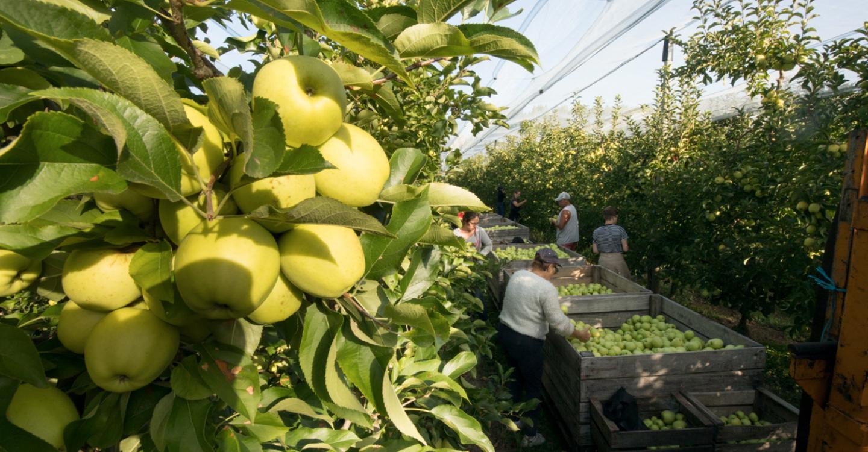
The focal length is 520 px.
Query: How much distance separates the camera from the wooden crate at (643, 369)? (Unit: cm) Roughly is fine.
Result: Approximately 342cm
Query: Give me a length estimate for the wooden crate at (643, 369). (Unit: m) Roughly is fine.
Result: Approximately 1.45m
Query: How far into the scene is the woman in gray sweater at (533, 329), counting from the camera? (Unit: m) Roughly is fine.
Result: Approximately 3.72m
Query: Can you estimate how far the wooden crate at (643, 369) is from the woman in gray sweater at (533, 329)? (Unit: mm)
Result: Approximately 755mm
